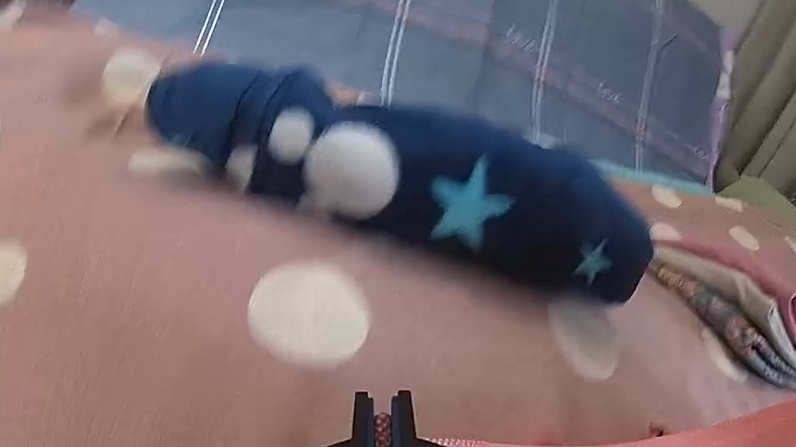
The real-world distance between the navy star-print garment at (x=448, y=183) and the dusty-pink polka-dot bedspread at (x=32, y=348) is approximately 25.4 cm.
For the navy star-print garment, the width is 9.0 cm.
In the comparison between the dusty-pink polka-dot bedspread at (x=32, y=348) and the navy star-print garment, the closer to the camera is the dusty-pink polka-dot bedspread.
